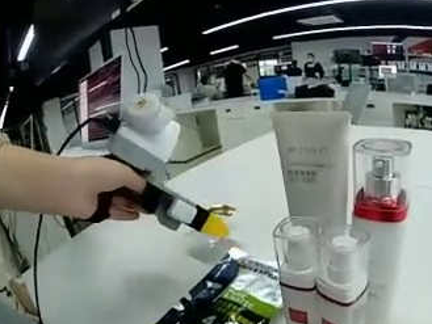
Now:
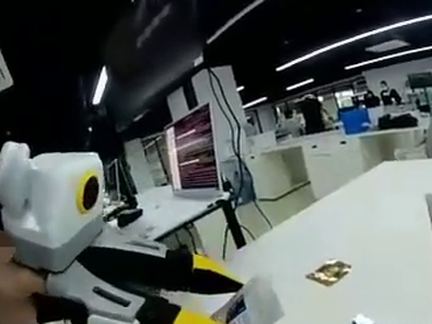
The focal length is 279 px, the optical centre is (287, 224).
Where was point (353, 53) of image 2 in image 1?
[284, 23]
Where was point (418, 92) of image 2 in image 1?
[342, 67]
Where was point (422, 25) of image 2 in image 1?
[359, 5]
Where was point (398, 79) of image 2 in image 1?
[325, 54]
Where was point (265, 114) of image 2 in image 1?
[186, 77]
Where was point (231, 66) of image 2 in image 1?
[158, 26]
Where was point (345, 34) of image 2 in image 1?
[278, 5]
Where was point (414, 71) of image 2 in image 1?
[342, 47]
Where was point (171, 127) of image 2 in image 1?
[85, 81]
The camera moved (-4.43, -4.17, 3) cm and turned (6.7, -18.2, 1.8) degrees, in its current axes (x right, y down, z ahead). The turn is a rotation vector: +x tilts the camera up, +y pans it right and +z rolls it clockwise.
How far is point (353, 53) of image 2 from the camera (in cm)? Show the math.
In image 1: (284, 23)
Lens distortion: too large to triangulate
Depth ≈ 498.9 cm
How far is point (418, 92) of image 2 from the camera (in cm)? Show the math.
In image 1: (342, 67)
Lens distortion: too large to triangulate
Depth ≈ 460.3 cm
